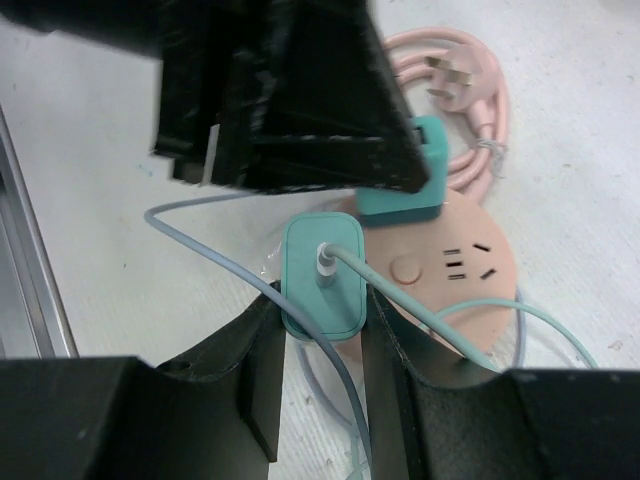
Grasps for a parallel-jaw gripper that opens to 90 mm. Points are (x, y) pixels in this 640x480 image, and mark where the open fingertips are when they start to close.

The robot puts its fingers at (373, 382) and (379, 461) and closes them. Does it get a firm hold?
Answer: No

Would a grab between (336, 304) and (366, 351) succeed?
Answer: No

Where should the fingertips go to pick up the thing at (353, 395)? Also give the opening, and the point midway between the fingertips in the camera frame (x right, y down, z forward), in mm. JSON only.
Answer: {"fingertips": [[328, 397], [382, 397]], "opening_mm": 26, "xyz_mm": [13, 73, 188]}

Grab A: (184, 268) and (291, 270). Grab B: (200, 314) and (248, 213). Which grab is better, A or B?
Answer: B

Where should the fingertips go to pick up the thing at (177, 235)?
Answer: [[203, 283], [233, 234]]

